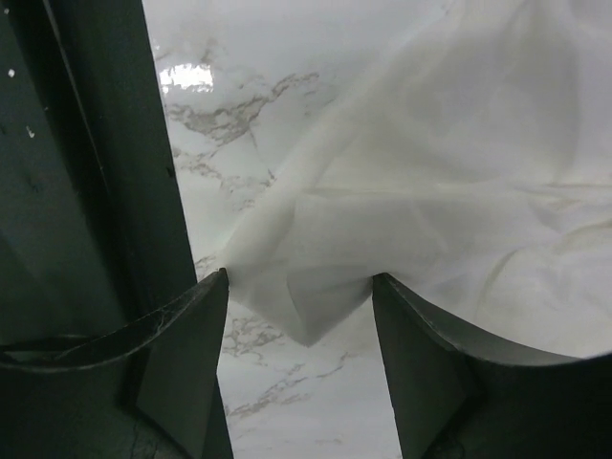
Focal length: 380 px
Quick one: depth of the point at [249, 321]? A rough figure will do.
about 18 cm
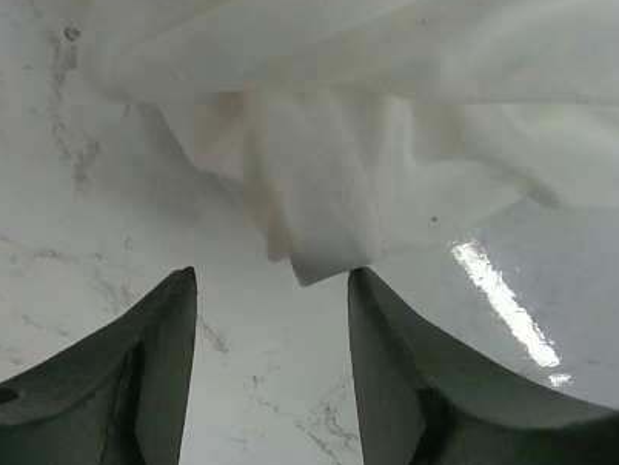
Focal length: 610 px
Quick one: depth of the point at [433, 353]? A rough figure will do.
about 9 cm
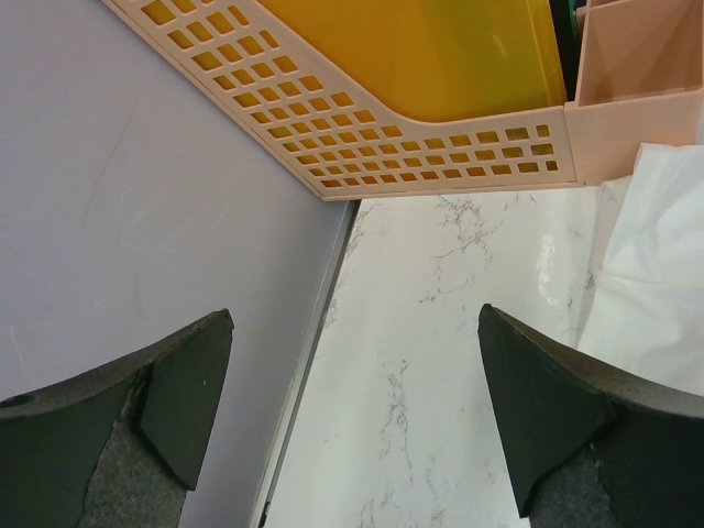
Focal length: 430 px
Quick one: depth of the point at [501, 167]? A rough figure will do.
about 34 cm
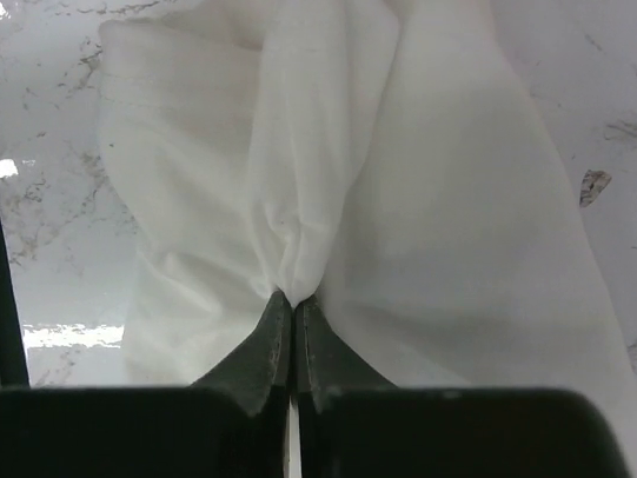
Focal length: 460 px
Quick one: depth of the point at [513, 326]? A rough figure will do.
about 14 cm
